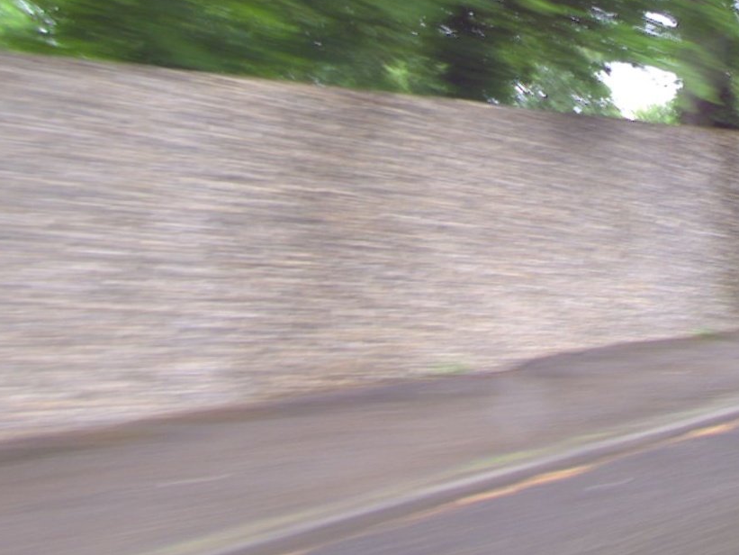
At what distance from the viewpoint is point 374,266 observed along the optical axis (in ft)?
22.8

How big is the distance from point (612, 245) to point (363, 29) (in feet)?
10.5

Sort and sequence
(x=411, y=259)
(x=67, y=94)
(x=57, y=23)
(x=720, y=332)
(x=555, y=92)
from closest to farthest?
(x=67, y=94)
(x=411, y=259)
(x=57, y=23)
(x=720, y=332)
(x=555, y=92)

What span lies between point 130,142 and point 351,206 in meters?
1.75

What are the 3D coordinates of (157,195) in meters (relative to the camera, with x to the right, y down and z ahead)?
(-1.38, -0.52, 5.96)

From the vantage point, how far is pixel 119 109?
5.81 m

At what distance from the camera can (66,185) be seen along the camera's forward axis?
18.6ft

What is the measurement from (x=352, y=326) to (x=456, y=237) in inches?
48.3

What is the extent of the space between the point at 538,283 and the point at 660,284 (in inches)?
70.9

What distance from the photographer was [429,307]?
728 centimetres

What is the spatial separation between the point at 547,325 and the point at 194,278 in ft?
11.2

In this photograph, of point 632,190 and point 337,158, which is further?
point 632,190

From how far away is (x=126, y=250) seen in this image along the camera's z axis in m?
5.81

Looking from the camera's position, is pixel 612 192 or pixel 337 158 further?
pixel 612 192

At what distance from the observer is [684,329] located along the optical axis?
9.17 m

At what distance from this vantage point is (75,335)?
18.6 ft

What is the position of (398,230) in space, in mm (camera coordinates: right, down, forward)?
(237, -365, 7072)

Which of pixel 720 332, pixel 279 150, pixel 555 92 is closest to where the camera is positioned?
pixel 279 150

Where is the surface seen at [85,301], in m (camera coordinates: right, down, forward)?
(-1.72, 0.13, 5.68)

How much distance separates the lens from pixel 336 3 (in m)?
8.78

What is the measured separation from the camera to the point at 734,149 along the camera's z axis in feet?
32.3

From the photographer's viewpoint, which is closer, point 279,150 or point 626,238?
point 279,150

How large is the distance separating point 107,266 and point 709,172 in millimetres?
6653
